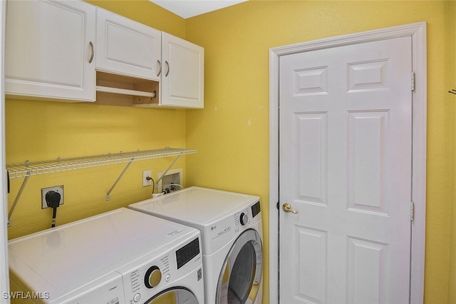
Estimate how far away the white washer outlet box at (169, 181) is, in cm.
236.9
